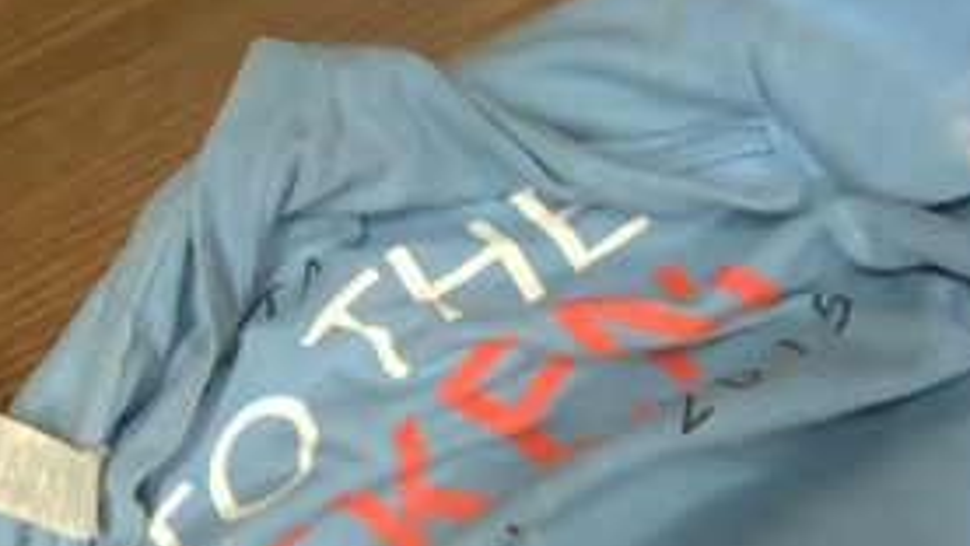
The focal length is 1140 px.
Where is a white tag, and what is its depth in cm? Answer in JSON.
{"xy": [19, 474], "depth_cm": 31.8}
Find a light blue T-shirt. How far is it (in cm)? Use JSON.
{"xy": [775, 376], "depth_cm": 28.5}
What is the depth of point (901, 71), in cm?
27.6
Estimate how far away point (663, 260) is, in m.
0.297
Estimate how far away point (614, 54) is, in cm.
29.8
